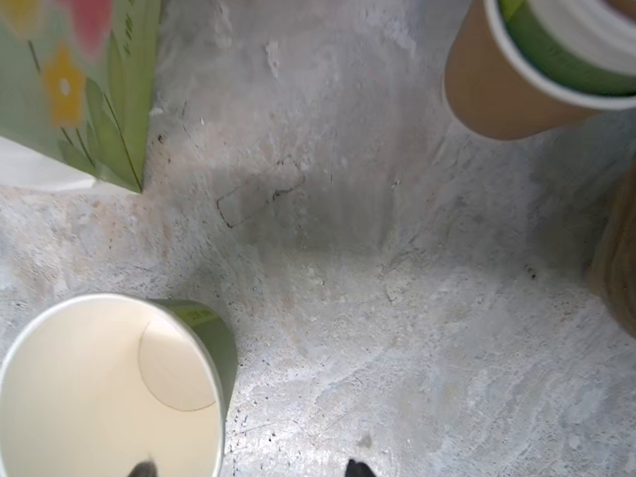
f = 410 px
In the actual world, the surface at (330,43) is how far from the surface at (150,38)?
10.9 centimetres
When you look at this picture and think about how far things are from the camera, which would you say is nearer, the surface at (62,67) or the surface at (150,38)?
the surface at (62,67)
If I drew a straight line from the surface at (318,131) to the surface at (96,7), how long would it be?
13.2 centimetres
